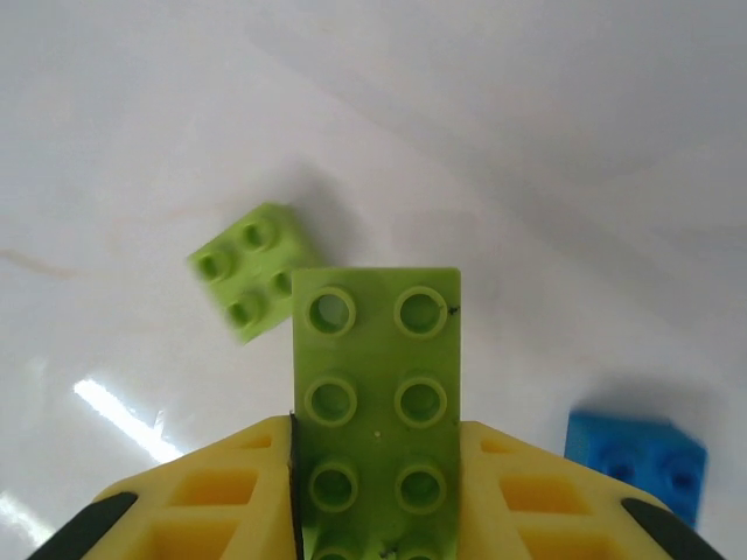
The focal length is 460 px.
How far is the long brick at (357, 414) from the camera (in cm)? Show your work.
Physical span ~ 2.9 cm
Edges: (295, 414), (459, 414)
Apparent span = 459 - 295 = 164 px
Depth = focal length * physical span / apparent span = 460 * 2.9 / 164 = 8.1 cm
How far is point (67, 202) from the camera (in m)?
0.159
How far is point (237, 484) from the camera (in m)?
0.072
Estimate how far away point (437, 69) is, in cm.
13.8
